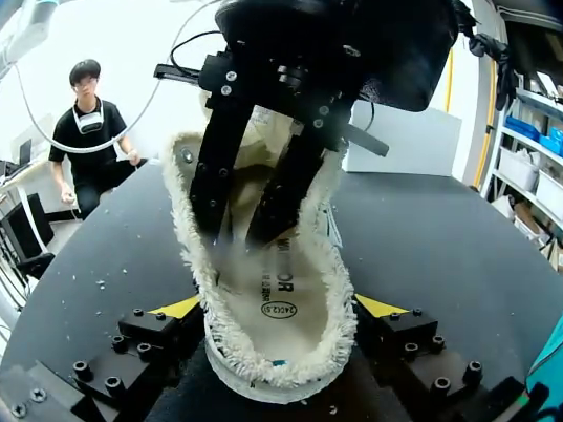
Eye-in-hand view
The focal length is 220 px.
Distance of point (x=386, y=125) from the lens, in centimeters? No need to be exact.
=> 32 centimeters
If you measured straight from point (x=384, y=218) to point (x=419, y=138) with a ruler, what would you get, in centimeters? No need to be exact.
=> 23 centimeters
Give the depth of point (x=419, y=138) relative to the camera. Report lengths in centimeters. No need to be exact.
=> 34 centimeters
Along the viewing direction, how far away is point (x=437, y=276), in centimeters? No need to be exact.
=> 15 centimeters
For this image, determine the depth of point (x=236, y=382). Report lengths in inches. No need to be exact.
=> 3 inches
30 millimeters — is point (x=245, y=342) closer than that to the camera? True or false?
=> false
